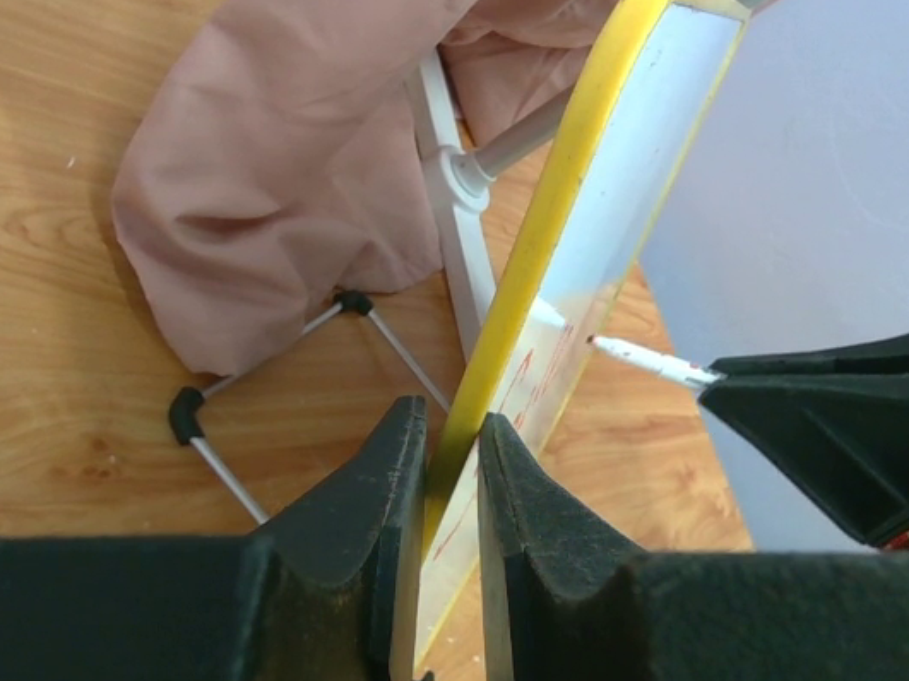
Prompt: Which side of the image has the board at [610, 118] in it, right or left?
Response: right

Prompt: If each half of the frame held a separate inventory, which half's inventory, right or left, would be missing the white marker at [661, 365]?
Response: left

Prompt: Swinging the camera to the left, is the white marker at [661, 365] lost from view earlier or later than the middle of the current shot?
Response: earlier

